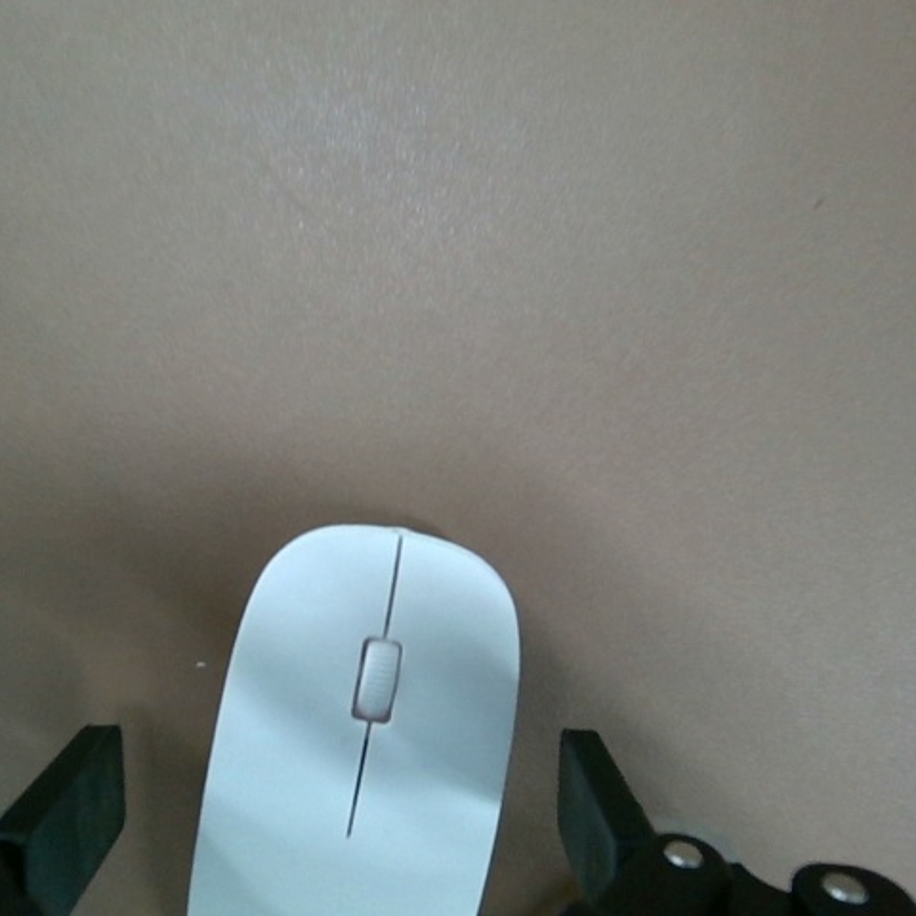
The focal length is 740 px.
Centering the tool tip on the mouse at (355, 773) calls for a sideways translation of 0.4 centimeters to the right.
